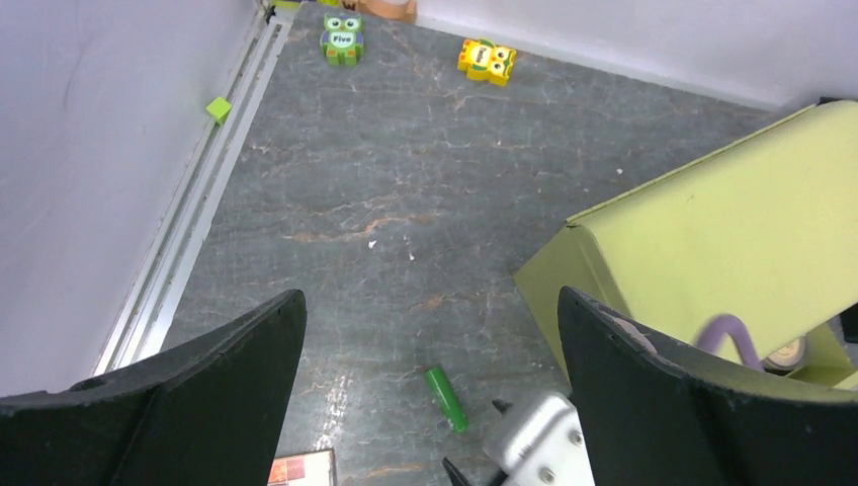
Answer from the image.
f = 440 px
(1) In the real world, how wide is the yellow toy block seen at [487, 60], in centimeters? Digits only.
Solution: 7.0
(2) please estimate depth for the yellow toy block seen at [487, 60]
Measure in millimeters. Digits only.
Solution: 568
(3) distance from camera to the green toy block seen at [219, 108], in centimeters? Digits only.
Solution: 56.1
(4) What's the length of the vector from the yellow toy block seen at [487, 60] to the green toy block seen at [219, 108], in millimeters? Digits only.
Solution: 353
